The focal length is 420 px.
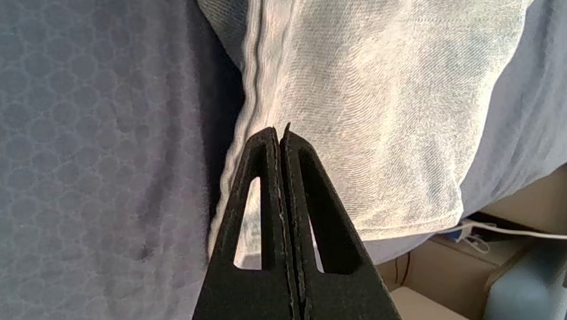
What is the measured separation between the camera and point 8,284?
127 mm

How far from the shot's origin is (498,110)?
1.134ft

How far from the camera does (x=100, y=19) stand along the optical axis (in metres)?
0.128

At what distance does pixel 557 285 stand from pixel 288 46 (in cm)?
139.2

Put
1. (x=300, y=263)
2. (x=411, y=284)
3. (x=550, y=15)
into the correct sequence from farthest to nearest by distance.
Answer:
(x=411, y=284)
(x=550, y=15)
(x=300, y=263)

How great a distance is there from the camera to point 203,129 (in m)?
0.168

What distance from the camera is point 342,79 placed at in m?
0.195

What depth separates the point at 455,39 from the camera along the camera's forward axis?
9.69 inches

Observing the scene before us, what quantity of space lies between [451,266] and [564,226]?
13.04 inches

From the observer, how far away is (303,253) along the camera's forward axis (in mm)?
84

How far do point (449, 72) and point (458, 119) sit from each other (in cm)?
3.1

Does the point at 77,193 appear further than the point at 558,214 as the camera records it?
No

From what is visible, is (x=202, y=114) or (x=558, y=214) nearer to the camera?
(x=202, y=114)

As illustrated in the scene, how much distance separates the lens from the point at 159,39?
0.474 ft

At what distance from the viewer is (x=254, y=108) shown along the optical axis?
16.5cm

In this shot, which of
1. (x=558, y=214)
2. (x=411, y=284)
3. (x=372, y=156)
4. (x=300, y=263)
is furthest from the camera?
(x=411, y=284)

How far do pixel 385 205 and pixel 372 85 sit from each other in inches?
2.85

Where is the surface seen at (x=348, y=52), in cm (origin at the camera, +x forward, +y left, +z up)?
(18.9, -2.8, 4.8)

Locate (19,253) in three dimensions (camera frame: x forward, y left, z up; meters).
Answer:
(0.127, 0.085, -0.030)

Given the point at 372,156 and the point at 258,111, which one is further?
the point at 372,156

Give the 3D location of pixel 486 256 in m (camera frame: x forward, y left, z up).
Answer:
(1.360, -0.620, -0.295)

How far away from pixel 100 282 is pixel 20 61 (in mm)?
83
